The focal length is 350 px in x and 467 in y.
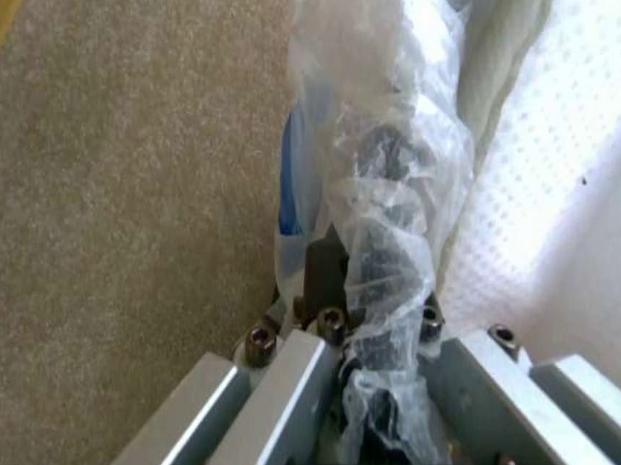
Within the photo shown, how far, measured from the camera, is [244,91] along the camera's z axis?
1.301 feet

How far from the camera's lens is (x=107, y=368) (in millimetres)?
323

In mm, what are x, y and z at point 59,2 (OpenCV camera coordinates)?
(-253, -174, 362)

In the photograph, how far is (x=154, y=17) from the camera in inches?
15.09

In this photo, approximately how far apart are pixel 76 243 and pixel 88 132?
8.3 centimetres

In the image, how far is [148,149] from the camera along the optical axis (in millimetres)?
361

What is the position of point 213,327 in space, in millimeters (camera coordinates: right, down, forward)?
(-95, 71, 351)

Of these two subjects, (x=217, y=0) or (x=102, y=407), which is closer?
(x=102, y=407)

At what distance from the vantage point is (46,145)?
0.338 metres

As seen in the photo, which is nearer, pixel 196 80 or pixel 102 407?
pixel 102 407

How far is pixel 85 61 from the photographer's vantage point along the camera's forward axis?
35.9cm

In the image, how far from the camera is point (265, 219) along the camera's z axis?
38.1 cm

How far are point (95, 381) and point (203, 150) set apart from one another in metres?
0.192

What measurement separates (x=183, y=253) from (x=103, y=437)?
139 mm

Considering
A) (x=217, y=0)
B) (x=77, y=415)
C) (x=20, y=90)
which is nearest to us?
(x=77, y=415)

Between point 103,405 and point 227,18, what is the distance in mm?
325

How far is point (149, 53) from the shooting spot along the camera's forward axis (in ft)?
1.233

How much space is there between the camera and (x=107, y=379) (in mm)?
322

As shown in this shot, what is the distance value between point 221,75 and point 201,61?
0.079 ft

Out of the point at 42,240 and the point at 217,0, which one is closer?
the point at 42,240

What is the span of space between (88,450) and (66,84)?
25.9 centimetres

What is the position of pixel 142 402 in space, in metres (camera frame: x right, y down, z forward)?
(-0.154, 0.117, 0.327)

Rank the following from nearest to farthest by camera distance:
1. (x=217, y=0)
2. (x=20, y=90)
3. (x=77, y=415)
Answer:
(x=77, y=415) → (x=20, y=90) → (x=217, y=0)
